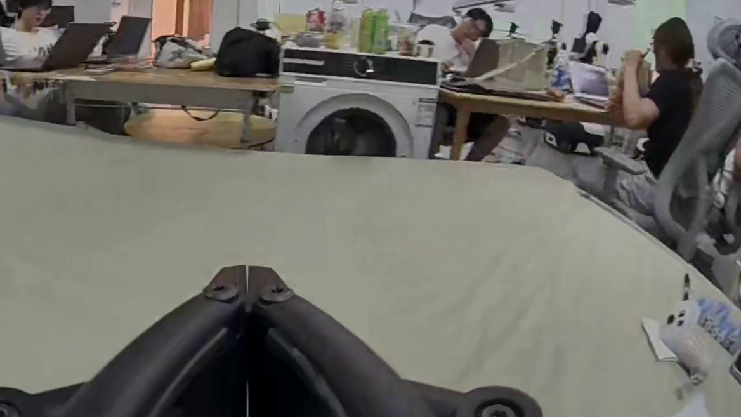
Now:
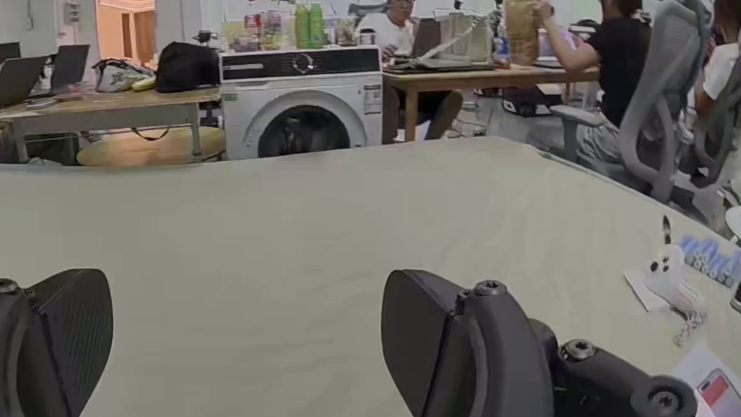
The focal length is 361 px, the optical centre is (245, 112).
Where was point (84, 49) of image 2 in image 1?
[145, 22]
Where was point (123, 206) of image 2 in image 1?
[171, 183]
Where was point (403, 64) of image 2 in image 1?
[460, 82]
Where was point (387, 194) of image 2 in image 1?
[431, 209]
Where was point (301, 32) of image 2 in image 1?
[365, 35]
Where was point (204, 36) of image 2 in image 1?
[262, 25]
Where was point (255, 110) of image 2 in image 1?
[309, 106]
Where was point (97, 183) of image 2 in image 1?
[142, 156]
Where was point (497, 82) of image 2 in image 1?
[545, 114]
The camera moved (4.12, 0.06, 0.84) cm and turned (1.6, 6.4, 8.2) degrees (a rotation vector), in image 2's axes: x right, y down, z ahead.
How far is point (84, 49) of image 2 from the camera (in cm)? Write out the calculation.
Same point in image 1: (145, 22)
Lens distortion: too large to triangulate
Depth by eye ≈ 159.0 cm
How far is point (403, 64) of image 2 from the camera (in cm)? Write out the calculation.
Same point in image 1: (460, 82)
Lens distortion: too large to triangulate
Depth by eye ≈ 129.5 cm
